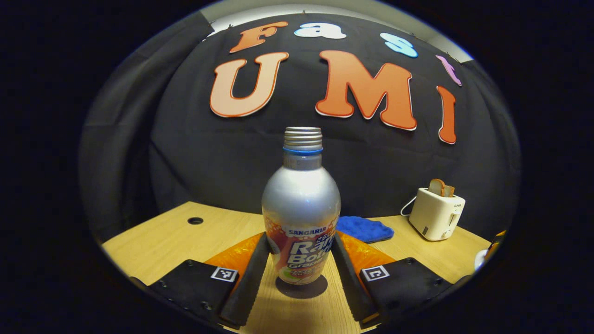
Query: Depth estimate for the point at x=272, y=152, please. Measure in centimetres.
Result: 43.1cm, roughly.
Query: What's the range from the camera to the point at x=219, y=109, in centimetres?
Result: It's 42.1cm away.
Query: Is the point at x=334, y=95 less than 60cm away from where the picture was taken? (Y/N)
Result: Y
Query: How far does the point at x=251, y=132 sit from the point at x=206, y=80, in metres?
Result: Roughly 0.370m in a straight line.
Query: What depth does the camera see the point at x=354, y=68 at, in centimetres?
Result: Maybe 35.8cm.
